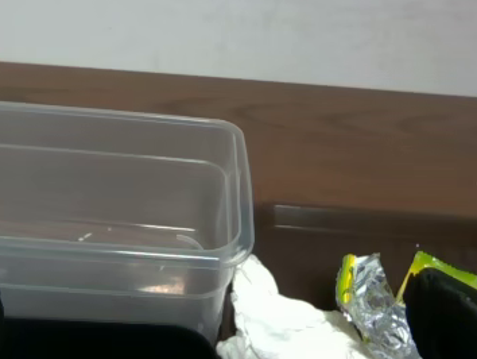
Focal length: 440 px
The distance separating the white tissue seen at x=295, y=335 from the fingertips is 19.0 cm.
